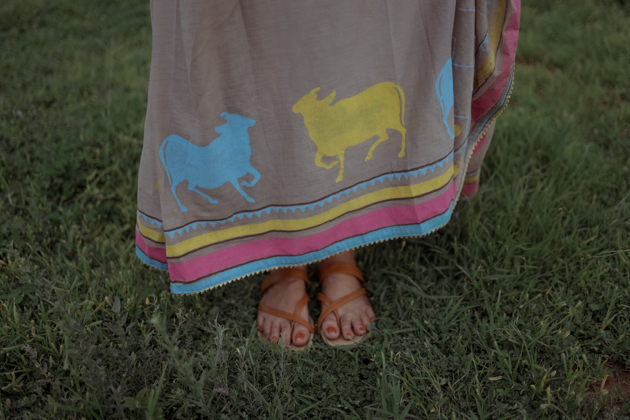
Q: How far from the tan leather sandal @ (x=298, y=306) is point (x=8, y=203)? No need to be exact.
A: 0.60 m
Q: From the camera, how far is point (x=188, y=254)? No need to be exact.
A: 0.79 m
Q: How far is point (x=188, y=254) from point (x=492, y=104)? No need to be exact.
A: 0.53 m
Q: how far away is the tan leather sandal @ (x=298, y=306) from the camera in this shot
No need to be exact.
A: 0.93 m
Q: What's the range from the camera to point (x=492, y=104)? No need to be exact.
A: 0.90 m
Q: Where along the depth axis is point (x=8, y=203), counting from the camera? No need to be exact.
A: 1.06 m
